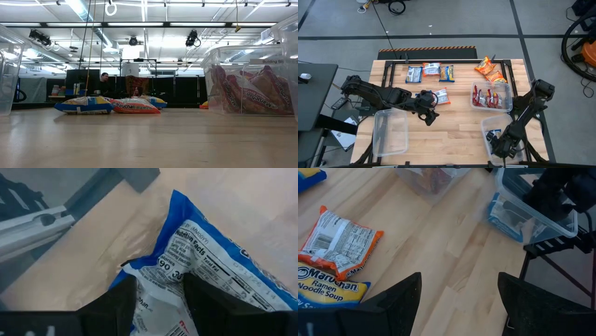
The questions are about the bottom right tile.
Question: Is the fingertip distance to the blue-and-yellow packet at (x=325, y=292) shorter than 18 cm? True or false?
Answer: false

Question: Is the fingertip distance to the orange packet at (x=337, y=245) shorter than 60 cm? True or false?
Answer: true

